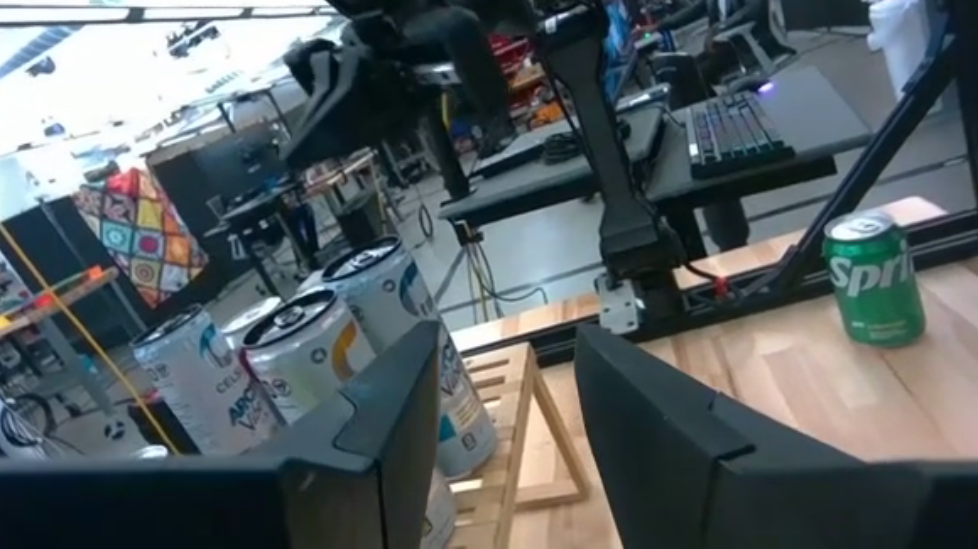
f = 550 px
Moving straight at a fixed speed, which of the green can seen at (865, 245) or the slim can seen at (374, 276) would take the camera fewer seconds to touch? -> the slim can
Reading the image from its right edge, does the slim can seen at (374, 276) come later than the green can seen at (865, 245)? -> yes
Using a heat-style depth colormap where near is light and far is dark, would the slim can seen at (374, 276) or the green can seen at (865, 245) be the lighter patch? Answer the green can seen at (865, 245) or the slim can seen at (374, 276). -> the slim can
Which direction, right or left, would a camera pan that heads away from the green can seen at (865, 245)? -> left
